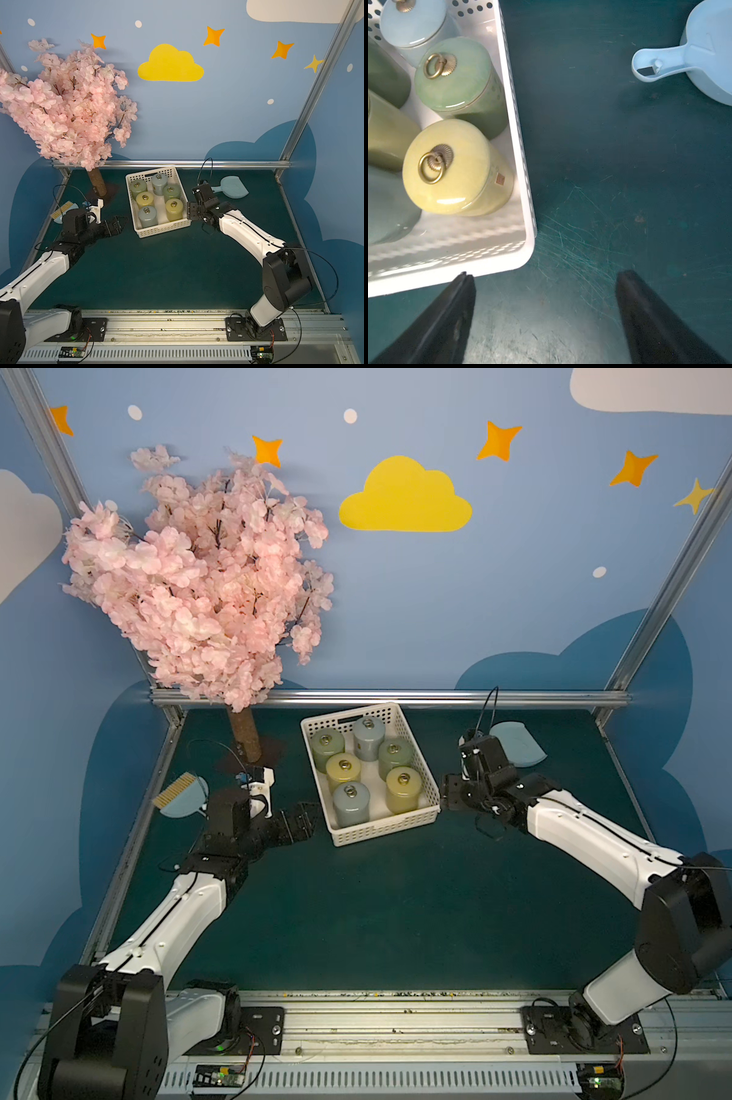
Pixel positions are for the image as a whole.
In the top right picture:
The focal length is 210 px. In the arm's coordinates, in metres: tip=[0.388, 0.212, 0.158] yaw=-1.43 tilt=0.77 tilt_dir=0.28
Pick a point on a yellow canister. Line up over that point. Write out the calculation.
Yellow canister: pixel (447, 168)
Where the gripper would land: (557, 261)
Gap right in the image ≈ -0.089 m
Gap up in the image ≈ 0.075 m
Image right, in the arm's axes = (cos(yaw), sin(yaw)) = (cos(-1.43), sin(-1.43)) = (0.140, -0.990)
Image up, in the arm's axes = (-sin(yaw), cos(yaw)) = (0.990, 0.140)
Move = gap right * image right + gap up * image up = -0.089 * (0.140, -0.990) + 0.075 * (0.990, 0.140) = (0.062, 0.099) m
Target = tip + move = (0.388, 0.212) + (0.062, 0.099) = (0.450, 0.311) m
Length of the move = sqrt(0.062^2 + 0.099^2) = 0.117 m
Lined up before moving (within 0.02 m)? 0.117 >= 0.02, so no
